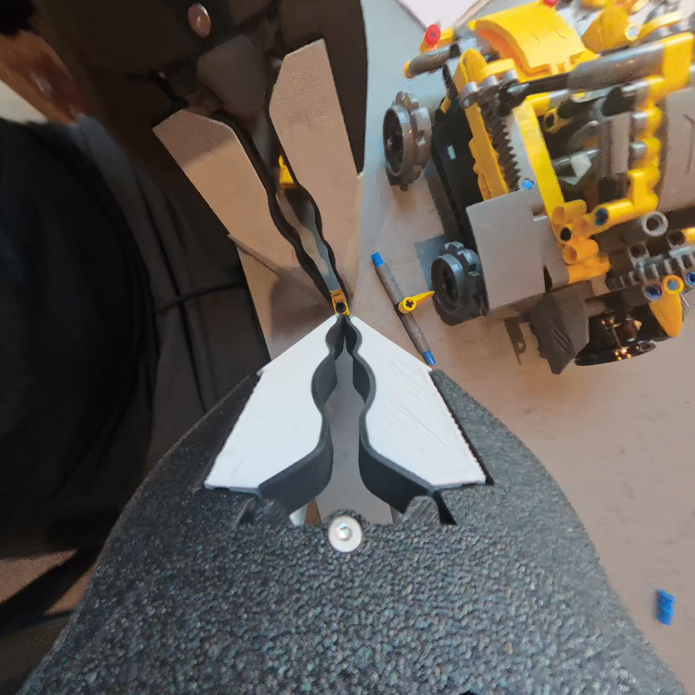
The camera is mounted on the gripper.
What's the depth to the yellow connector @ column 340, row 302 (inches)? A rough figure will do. 7 in.
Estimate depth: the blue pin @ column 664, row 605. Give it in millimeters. 161 mm.
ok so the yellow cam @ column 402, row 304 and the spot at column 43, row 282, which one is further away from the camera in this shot The spot at column 43, row 282.
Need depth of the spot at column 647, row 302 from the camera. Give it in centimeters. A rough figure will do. 11 cm.
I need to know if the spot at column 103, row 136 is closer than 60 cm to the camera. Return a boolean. True
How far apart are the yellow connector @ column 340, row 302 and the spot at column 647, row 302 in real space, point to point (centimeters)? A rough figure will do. 13 cm.
